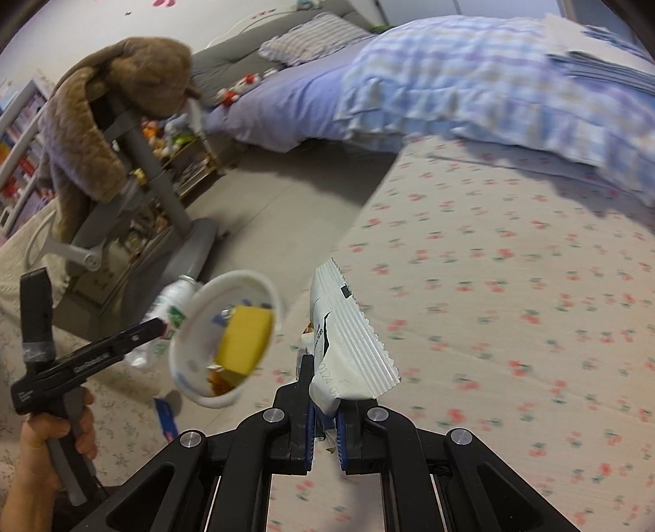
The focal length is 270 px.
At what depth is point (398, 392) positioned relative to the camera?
0.614 ft

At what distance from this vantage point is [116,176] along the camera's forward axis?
1.763 ft

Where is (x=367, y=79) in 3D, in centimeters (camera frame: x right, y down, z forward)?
(7.0, -33.0, 38.9)

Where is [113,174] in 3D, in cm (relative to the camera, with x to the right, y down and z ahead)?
(-56.6, -26.3, 52.3)

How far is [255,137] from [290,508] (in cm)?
127.7

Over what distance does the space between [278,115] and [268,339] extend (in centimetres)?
84.0

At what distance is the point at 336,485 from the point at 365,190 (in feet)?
2.776

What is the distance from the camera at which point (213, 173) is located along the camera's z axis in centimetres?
163.1

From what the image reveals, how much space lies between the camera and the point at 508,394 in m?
0.150

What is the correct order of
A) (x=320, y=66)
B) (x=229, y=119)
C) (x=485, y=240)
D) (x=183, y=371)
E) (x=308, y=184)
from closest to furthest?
1. (x=485, y=240)
2. (x=183, y=371)
3. (x=320, y=66)
4. (x=308, y=184)
5. (x=229, y=119)

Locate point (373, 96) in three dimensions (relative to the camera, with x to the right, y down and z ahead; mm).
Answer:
(77, -292, 391)

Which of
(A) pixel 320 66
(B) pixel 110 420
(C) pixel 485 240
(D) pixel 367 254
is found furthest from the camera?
(A) pixel 320 66

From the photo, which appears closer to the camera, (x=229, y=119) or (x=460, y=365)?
(x=460, y=365)

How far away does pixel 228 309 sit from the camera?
404mm

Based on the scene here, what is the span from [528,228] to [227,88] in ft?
4.789

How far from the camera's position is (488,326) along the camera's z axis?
188 millimetres

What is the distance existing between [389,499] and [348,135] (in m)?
0.564

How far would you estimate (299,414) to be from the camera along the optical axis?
0.250 ft

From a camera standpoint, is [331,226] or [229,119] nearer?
[331,226]

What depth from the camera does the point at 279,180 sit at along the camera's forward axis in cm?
117.6

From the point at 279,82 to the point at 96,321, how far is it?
1.695 meters

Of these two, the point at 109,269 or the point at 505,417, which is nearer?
the point at 505,417

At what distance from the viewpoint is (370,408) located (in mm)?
76
